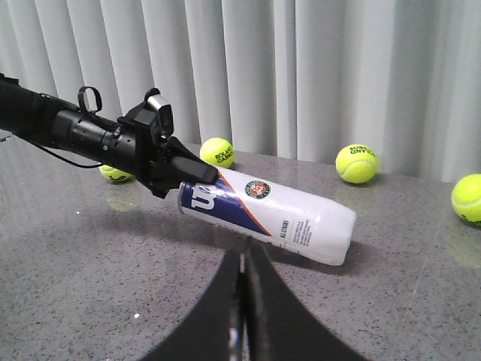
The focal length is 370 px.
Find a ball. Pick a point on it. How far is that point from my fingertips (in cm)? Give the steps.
Where the fingertips would meet: at (247, 273), depth ~ 11.7 cm
Ball: at (356, 161), depth ~ 59.9 cm
Ahead = object depth - fingertip depth = 59.9 - 11.7 = 48.2 cm
Right of the fingertips ~ 18.8 cm
Down from the fingertips ~ -4.9 cm
Total distance = sqrt(ahead**2 + right**2 + down**2) = sqrt(48.2**2 + 18.8**2 + (-4.9)**2) = 52.0 cm
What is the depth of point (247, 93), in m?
0.757
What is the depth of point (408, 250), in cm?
45.1
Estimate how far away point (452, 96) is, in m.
0.584
